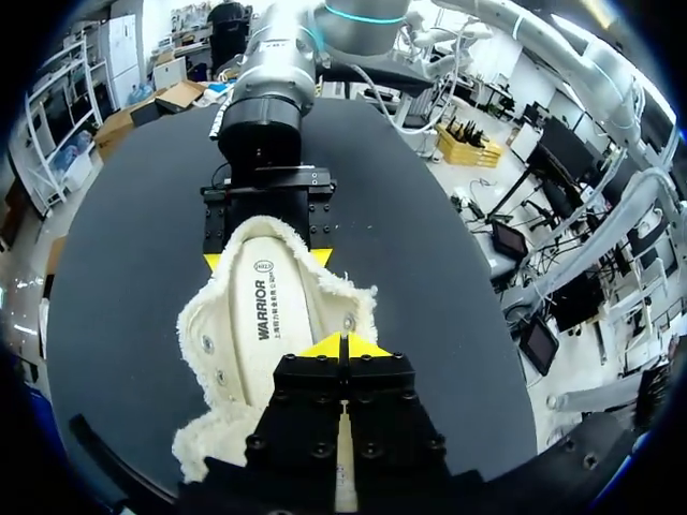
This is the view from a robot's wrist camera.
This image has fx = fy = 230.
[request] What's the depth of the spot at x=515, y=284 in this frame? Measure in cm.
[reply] 92.0 centimetres
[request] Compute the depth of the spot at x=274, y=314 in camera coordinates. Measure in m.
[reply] 0.170 metres
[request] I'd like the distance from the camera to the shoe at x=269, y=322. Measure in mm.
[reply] 166 millimetres
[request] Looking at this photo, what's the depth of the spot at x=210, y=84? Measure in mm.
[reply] 916 millimetres
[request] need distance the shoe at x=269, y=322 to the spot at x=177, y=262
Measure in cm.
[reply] 13.1 centimetres
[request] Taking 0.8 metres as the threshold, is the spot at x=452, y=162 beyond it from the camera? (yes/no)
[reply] yes
